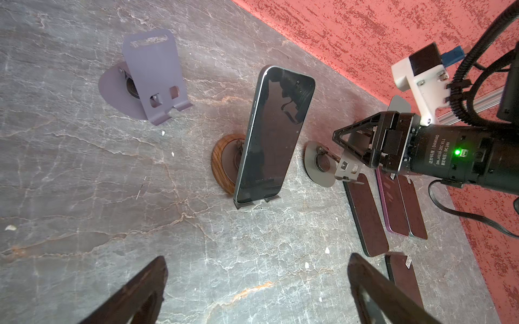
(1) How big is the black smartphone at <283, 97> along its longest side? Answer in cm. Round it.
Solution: ~15 centimeters
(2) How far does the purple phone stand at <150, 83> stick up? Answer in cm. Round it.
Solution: ~8 centimeters
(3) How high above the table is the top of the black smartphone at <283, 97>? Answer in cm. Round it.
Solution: ~14 centimeters
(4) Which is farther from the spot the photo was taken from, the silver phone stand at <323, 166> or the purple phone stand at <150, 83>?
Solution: the silver phone stand
